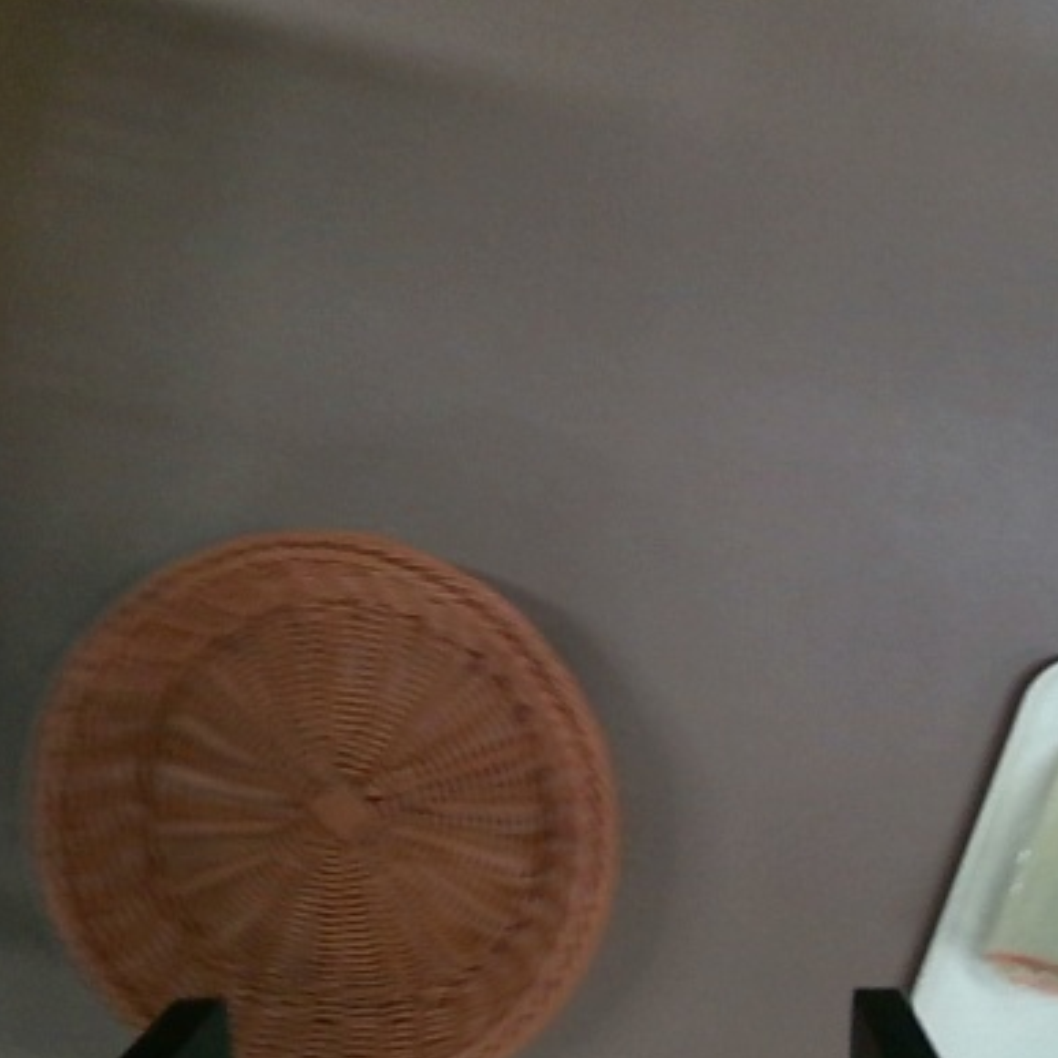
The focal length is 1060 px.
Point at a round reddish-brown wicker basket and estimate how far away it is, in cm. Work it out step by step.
Location: (326, 785)
Opposite edges: (36, 820), (616, 820)
Size in the image = 616 − 36 = 580 px
Real size ≈ 28.9 cm
Depth = focal length × real size / size in the image = 1060 × 28.9 / 580 = 52.8 cm
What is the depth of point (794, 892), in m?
0.57
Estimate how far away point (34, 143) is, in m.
0.54
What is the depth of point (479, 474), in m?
0.55
